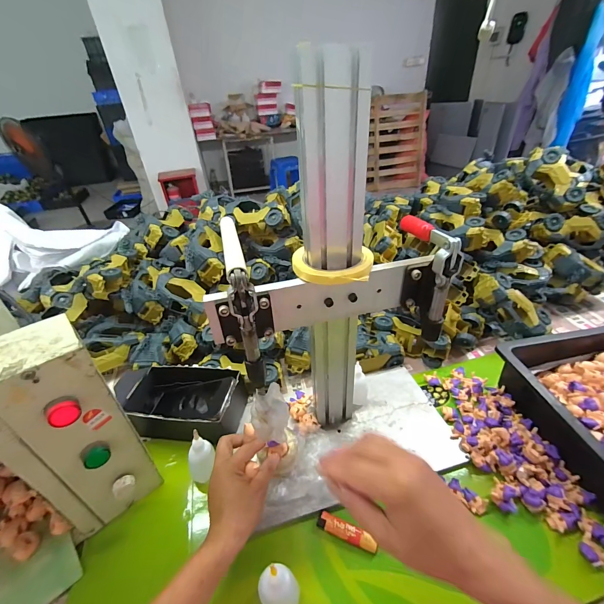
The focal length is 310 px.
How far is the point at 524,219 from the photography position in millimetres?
668

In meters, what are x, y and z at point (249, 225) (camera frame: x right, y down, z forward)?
(-0.118, -0.173, 0.692)

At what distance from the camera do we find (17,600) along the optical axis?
357mm

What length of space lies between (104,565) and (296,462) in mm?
274

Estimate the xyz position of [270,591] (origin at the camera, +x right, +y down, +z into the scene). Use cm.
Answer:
(-3.2, 29.5, 31.1)

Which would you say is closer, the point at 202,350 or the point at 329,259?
the point at 329,259

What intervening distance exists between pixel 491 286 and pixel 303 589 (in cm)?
60.2

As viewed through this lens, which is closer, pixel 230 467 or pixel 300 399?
pixel 230 467

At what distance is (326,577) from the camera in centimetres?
36.9

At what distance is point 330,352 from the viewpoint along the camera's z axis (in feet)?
1.393

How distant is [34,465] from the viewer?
326 mm

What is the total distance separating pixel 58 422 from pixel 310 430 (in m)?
0.332

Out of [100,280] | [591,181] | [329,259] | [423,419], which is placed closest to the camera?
[329,259]

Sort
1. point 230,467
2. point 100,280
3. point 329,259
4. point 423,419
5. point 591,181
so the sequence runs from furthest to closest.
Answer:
point 591,181 > point 100,280 > point 423,419 > point 230,467 > point 329,259

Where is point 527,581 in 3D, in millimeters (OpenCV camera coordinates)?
(164, 203, 222)

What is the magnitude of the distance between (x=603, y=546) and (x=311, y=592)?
1.155 feet

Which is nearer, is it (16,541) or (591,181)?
(16,541)

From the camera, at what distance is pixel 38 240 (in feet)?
2.465

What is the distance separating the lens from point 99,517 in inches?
16.20

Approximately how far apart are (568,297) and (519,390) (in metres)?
0.366

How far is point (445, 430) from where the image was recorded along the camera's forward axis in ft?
1.660

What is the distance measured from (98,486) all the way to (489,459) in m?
0.544

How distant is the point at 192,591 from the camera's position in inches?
11.64
